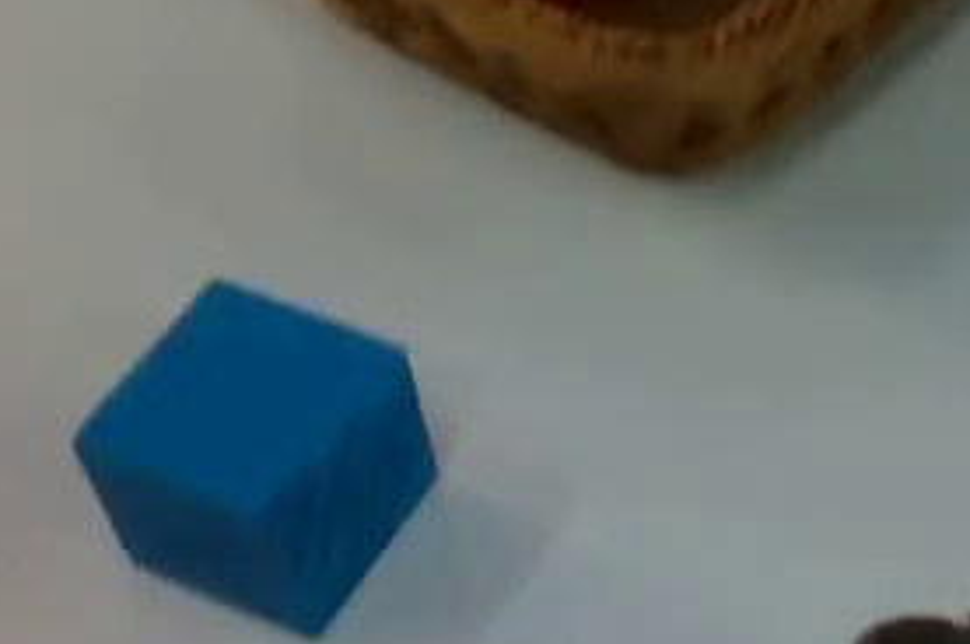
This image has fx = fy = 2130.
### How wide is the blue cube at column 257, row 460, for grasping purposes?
Maybe 65 millimetres.

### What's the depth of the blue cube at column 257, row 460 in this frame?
Maybe 430 millimetres.

